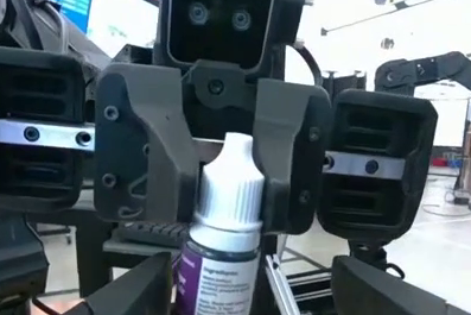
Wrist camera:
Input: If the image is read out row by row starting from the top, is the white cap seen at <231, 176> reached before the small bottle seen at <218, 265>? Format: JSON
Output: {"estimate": "yes"}
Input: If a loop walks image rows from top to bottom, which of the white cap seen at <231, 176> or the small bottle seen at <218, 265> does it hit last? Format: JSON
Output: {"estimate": "the small bottle"}
